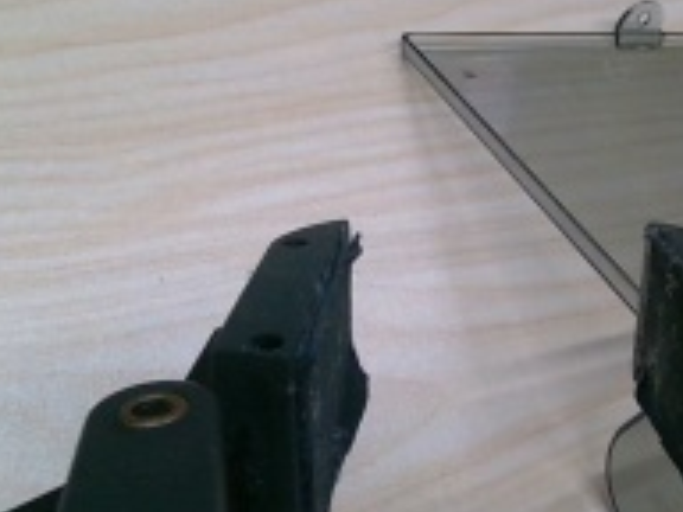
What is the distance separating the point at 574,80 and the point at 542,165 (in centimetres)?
4.2

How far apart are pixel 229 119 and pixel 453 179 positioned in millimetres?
58

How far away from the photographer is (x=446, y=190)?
0.656ft

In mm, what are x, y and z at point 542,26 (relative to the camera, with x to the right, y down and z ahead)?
(66, -75, 248)

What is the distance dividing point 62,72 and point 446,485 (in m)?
0.129

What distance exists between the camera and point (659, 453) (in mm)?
170

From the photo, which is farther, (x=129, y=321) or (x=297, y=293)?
(x=129, y=321)

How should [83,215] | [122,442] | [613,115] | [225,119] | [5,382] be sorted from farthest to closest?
[613,115] > [225,119] > [83,215] > [5,382] > [122,442]

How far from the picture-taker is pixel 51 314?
0.520 ft

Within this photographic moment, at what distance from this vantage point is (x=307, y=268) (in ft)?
0.319

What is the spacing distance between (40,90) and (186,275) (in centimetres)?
5.7

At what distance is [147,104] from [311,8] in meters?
0.060

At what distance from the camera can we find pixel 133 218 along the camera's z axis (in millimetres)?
174

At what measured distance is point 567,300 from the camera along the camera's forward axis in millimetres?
190

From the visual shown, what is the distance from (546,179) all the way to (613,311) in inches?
1.65

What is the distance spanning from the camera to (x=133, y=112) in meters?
0.190

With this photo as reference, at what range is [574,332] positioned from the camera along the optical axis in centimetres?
18.5

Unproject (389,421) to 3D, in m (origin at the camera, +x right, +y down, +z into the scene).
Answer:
(0.010, 0.035, 0.162)

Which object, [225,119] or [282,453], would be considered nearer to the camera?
[282,453]

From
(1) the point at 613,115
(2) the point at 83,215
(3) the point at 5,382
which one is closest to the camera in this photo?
(3) the point at 5,382

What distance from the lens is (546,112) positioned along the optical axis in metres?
0.226

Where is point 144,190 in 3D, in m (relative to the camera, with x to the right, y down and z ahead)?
(-0.043, -0.014, 0.179)

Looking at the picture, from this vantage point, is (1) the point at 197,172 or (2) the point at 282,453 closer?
(2) the point at 282,453
